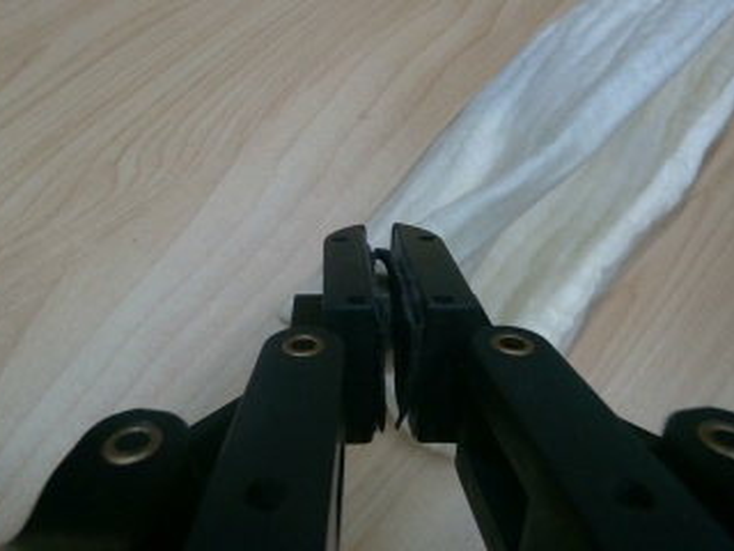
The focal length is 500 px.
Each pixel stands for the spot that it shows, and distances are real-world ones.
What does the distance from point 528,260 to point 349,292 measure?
102mm

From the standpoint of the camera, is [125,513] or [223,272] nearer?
[125,513]

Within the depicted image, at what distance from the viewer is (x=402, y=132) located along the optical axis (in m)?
0.191

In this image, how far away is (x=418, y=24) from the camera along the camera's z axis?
0.217 m

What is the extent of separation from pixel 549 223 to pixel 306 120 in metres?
0.098

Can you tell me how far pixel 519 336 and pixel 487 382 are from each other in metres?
0.012

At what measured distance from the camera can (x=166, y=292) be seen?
158 mm

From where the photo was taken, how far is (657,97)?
0.675 ft

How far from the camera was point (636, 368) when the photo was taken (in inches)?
6.21

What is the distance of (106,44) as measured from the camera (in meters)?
0.202

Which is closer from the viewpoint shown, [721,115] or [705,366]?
[705,366]

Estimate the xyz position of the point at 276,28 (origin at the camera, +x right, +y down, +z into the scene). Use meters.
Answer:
(-0.039, -0.106, 0.211)

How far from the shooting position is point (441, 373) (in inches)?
3.31

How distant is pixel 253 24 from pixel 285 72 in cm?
3.2

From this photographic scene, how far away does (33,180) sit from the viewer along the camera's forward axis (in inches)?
6.81

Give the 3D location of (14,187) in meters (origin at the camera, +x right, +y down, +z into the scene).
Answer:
(-0.126, -0.032, 0.171)

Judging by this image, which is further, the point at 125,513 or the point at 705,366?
the point at 705,366
